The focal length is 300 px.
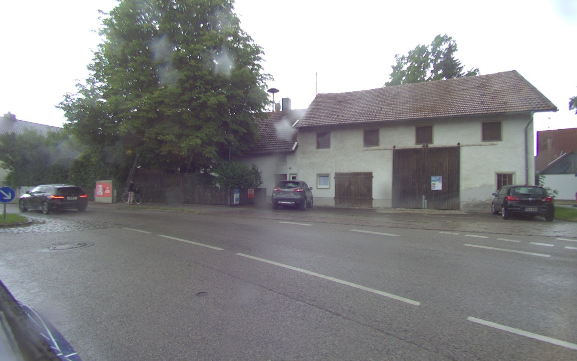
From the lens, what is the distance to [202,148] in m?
16.2

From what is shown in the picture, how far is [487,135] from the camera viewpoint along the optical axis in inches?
658

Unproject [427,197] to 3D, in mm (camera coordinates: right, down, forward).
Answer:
(8438, 1039, 17591)

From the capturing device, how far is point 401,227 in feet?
32.3

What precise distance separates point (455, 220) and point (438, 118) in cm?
768

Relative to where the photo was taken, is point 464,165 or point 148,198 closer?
point 464,165

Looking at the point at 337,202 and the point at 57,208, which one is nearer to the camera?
the point at 57,208

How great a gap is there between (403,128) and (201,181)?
12.7m

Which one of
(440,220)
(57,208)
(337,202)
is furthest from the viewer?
(337,202)

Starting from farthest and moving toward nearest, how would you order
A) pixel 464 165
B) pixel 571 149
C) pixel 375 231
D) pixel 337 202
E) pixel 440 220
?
pixel 571 149 → pixel 337 202 → pixel 464 165 → pixel 440 220 → pixel 375 231

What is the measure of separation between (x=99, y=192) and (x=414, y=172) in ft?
71.4

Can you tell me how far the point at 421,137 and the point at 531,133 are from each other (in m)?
5.31

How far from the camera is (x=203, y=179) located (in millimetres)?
18292

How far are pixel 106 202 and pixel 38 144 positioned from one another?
866 centimetres

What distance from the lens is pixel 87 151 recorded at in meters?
19.1

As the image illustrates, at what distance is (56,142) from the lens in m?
23.1

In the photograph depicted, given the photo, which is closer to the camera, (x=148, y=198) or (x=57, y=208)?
(x=57, y=208)

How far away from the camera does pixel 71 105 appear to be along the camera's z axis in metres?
16.2

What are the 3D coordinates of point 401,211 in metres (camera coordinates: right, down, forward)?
(6.39, 1.69, 16.25)

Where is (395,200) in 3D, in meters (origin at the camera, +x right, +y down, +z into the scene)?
(6.79, 1.27, 18.28)

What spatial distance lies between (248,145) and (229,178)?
372cm

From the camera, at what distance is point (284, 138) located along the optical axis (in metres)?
22.2

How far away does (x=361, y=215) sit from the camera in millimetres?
13480
